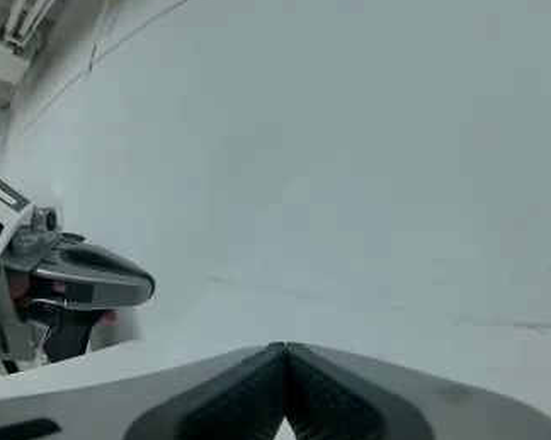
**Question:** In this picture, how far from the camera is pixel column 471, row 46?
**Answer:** Somewhere near 43.0 cm.

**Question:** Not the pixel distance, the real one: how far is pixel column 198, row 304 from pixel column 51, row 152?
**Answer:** About 191.2 cm apart.

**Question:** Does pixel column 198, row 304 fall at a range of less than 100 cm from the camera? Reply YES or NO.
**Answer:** YES.

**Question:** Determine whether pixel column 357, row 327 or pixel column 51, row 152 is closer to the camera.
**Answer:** Pixel column 357, row 327, it seems.

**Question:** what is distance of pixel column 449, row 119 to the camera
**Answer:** Pixel column 449, row 119 sits about 45.9 cm away.

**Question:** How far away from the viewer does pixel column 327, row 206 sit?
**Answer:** Its depth is about 57.9 cm.

